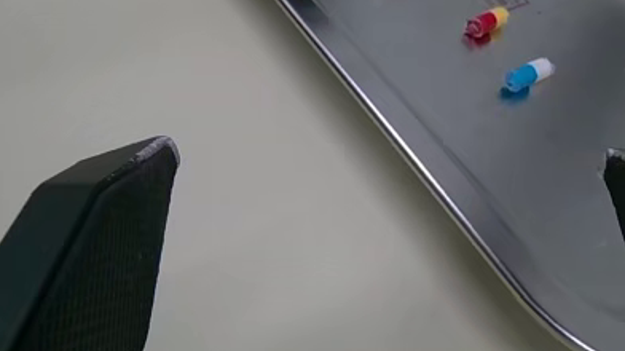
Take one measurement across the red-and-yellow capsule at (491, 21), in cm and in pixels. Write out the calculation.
Real size ≈ 2.0 cm
Edge pixels: (466, 34), (508, 13)
Size in pixels = √((508 − 466)² + (34 − 13)²) = 47 px
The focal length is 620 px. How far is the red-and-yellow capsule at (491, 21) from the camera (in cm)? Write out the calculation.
Distance from the camera = focal length × real size / size in pixels = 620 × 2.0 / 47 = 26.4 cm
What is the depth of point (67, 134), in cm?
19.5
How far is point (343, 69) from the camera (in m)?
0.190
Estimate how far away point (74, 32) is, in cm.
22.4
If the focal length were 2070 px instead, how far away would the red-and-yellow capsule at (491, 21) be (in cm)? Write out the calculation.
Distance from the camera = focal length × real size / size in pixels = 2070 × 2.0 / 47 = 88.1 cm
